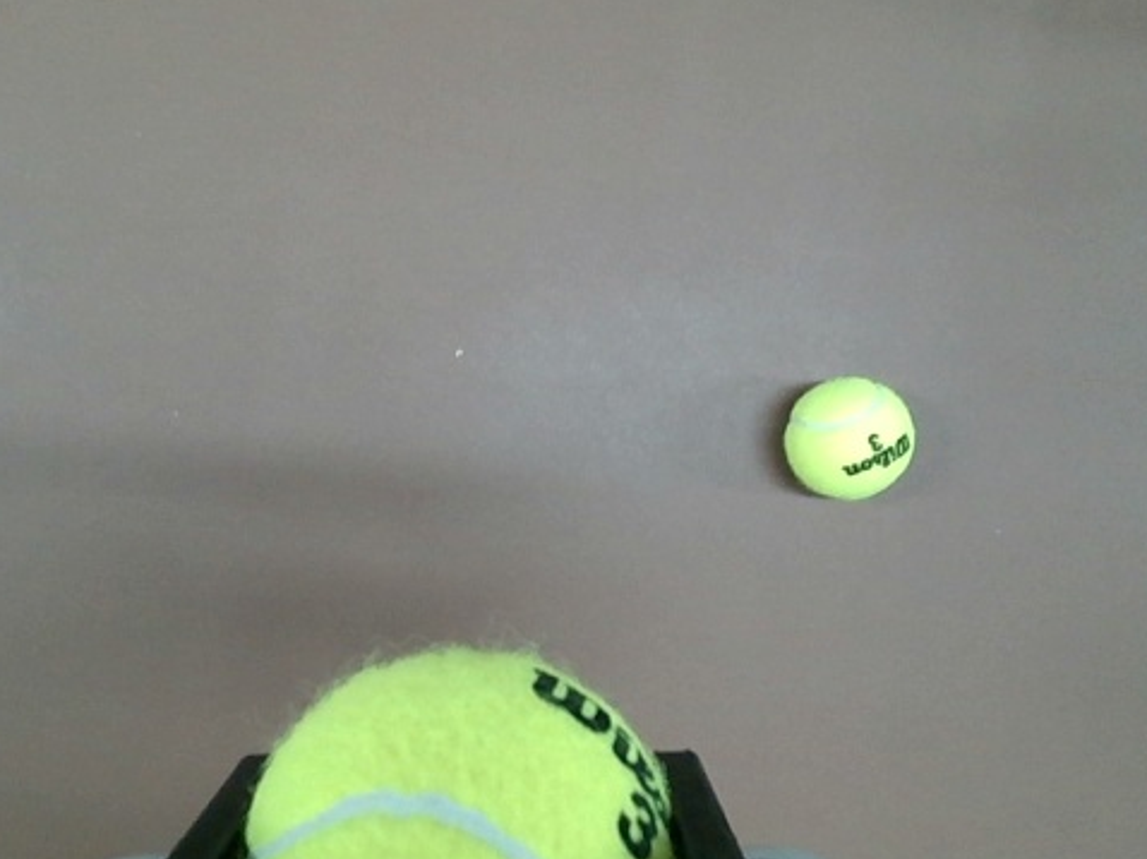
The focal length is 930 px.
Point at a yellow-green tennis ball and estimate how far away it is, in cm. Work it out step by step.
Pixel: (848, 440)
Endpoints: (785, 439), (915, 439)
Span in the image = 915 - 785 = 130 px
Physical span ≈ 6.8 cm
Depth = focal length × physical span / span in the image = 930 × 6.8 / 130 = 48.6 cm
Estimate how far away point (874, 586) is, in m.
0.552
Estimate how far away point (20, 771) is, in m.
0.548
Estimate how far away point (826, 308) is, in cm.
54.8
